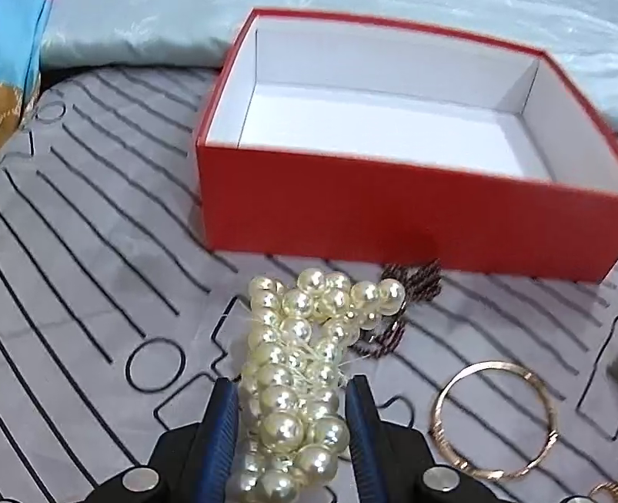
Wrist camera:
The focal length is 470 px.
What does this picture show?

A robot gripper is at a bunch of pearly beads on a patterned cloth, with an empty open box and a bangle nearby.

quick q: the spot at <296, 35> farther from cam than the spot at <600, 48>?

no

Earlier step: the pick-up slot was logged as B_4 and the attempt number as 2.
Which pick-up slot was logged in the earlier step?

The pick-up slot was logged as B_4.

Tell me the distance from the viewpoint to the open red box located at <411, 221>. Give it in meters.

0.214

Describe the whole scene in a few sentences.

A gripper is closing around a bunch of pearl-like beads on a grey cloth patterned with dark lines and shapes. Behind the beads is an open, empty red box with a white inside. A gold-coloured bangle lies to the right, and a dark beaded item sits partly behind the pearly beads.

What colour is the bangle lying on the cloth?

Gold, slightly rosy

